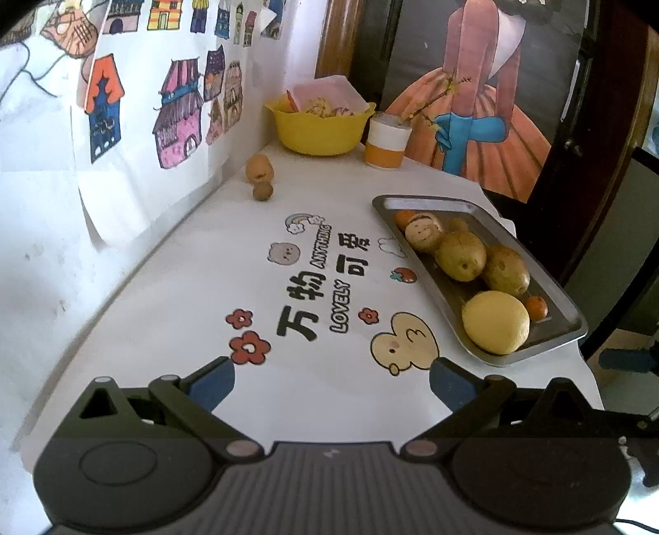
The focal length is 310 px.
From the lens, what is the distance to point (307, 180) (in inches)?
18.33

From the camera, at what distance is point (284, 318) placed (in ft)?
0.80

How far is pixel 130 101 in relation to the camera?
0.17 m

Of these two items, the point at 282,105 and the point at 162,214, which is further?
the point at 282,105

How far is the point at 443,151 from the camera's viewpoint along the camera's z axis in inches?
33.36

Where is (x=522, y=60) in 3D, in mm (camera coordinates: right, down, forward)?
(576, -683, 594)

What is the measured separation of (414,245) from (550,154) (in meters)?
0.88

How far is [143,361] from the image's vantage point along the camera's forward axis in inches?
7.29

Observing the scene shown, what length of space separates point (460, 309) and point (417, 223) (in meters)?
0.11

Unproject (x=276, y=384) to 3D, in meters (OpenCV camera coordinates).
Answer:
(-0.037, 0.067, 0.198)

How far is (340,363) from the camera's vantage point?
220 millimetres

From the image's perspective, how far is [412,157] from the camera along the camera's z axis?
883 mm

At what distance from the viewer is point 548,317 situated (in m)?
0.29

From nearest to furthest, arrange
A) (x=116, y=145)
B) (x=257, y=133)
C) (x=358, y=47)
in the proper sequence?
(x=116, y=145) < (x=257, y=133) < (x=358, y=47)

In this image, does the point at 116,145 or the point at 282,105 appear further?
the point at 282,105

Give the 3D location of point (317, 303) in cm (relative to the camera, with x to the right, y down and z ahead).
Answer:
(-1.3, 1.6, 26.3)

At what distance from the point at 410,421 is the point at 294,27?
0.75m

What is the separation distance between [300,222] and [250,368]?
0.688 feet

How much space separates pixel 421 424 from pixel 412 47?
916mm

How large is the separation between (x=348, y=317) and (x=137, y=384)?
17.6cm

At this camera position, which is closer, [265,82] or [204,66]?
[204,66]

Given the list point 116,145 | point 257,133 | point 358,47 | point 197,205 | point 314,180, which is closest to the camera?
point 116,145

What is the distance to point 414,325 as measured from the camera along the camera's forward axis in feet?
0.86
